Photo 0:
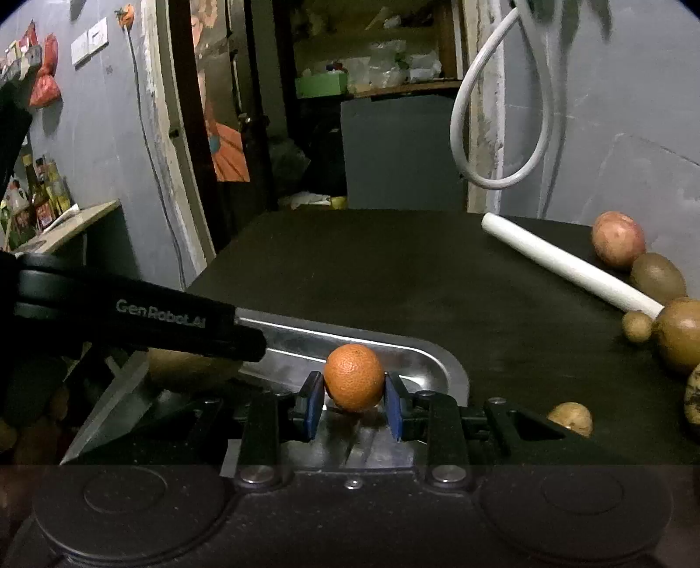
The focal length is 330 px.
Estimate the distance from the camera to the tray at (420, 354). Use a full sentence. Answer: The tray at (420, 354) sits 0.187 m from the camera.
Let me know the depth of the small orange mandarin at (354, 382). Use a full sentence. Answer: Seen from the camera, the small orange mandarin at (354, 382) lies at a depth of 0.136 m.
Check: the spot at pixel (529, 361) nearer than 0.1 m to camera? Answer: Nope.
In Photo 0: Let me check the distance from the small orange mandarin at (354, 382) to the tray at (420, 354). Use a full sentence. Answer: The Euclidean distance from the small orange mandarin at (354, 382) to the tray at (420, 354) measures 0.063 m.
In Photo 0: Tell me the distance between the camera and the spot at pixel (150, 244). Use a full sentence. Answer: From where the picture was taken, the spot at pixel (150, 244) is about 0.818 m away.
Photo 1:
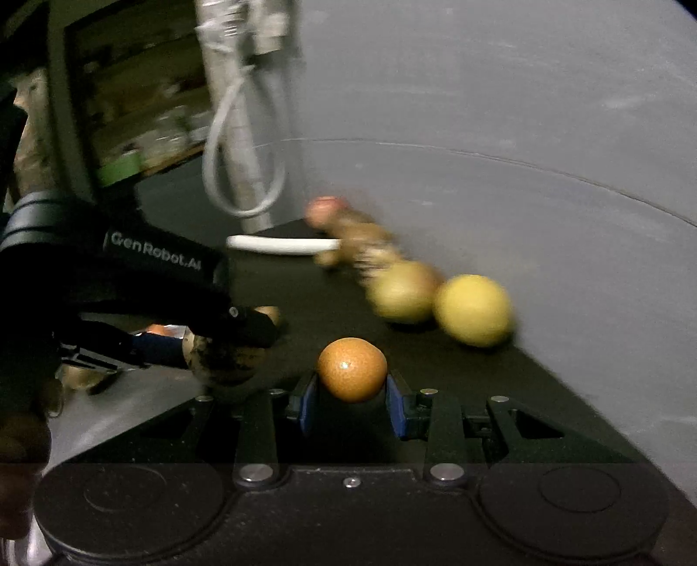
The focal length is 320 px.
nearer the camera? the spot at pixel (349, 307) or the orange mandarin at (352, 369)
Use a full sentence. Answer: Looking at the spot at pixel (349, 307) and the orange mandarin at (352, 369), what sits nearer the lens is the orange mandarin at (352, 369).
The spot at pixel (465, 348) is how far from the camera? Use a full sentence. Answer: Along the camera's viewing axis, the spot at pixel (465, 348) is 0.249 m out.
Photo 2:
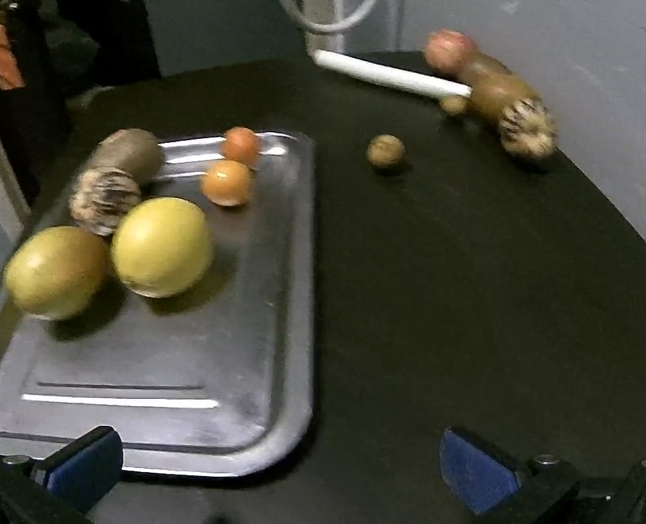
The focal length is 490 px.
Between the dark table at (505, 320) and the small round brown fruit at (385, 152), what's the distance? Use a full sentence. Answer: From the dark table at (505, 320) to the small round brown fruit at (385, 152) it is 0.163 m.
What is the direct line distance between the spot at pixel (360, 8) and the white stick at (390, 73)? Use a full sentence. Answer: Taking depth into account, the spot at pixel (360, 8) and the white stick at (390, 73) are 0.407 m apart.
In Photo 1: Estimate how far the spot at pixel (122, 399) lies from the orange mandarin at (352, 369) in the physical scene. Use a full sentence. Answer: The distance separating the orange mandarin at (352, 369) and the spot at pixel (122, 399) is roughly 0.252 m.
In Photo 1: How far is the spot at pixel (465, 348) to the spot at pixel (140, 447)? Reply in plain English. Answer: Straight-line distance, the spot at pixel (465, 348) to the spot at pixel (140, 447): 0.237 m.
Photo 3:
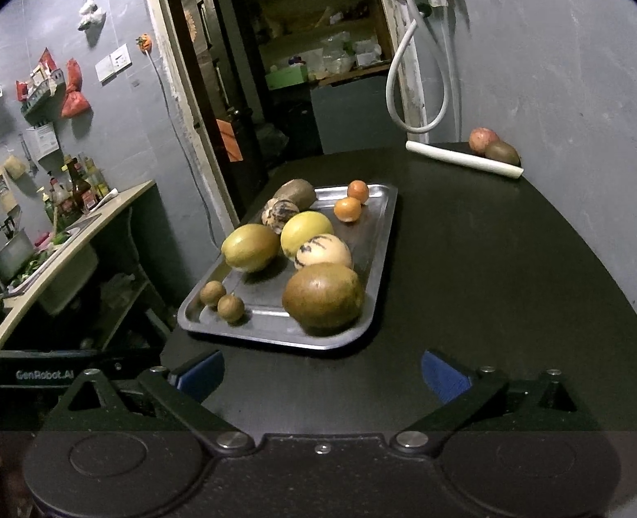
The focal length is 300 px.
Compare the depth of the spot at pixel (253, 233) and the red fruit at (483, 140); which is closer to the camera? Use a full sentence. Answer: In this photo, of the spot at pixel (253, 233) and the red fruit at (483, 140), the one closer to the camera is the spot at pixel (253, 233).
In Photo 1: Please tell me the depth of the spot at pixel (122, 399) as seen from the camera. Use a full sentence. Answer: The distance between the lens and the spot at pixel (122, 399) is 0.243 m.
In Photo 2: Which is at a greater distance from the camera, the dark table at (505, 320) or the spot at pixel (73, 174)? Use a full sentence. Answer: Between the dark table at (505, 320) and the spot at pixel (73, 174), the more distant from the lens is the spot at pixel (73, 174).
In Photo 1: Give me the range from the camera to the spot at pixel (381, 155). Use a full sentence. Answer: Seen from the camera, the spot at pixel (381, 155) lies at a depth of 0.348 m.
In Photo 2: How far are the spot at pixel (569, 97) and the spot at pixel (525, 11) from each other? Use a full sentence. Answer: The distance of the spot at pixel (569, 97) from the spot at pixel (525, 11) is about 0.110 m.
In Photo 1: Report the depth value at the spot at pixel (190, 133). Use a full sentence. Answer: Looking through the camera, the spot at pixel (190, 133) is about 1.621 m away.
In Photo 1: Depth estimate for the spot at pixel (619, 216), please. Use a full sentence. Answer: The spot at pixel (619, 216) sits 0.127 m from the camera.
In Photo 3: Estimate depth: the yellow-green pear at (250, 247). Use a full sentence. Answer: Along the camera's viewing axis, the yellow-green pear at (250, 247) is 0.324 m out.
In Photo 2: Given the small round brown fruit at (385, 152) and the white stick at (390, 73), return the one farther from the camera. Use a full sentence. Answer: Checking the small round brown fruit at (385, 152) against the white stick at (390, 73), the farther from the camera turns out to be the white stick.
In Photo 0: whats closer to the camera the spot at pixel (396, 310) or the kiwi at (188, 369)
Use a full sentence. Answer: Between the spot at pixel (396, 310) and the kiwi at (188, 369), the one closer to the camera is the kiwi at (188, 369).
